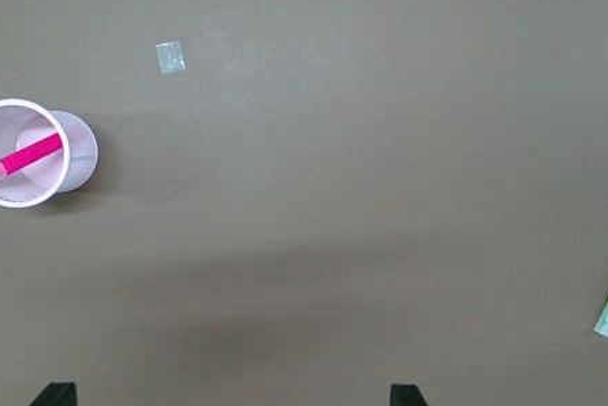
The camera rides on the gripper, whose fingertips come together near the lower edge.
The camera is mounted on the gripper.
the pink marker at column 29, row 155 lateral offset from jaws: left 20.2 centimeters
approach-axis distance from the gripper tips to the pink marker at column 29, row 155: 30.8 centimeters
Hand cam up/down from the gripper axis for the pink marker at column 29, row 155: up
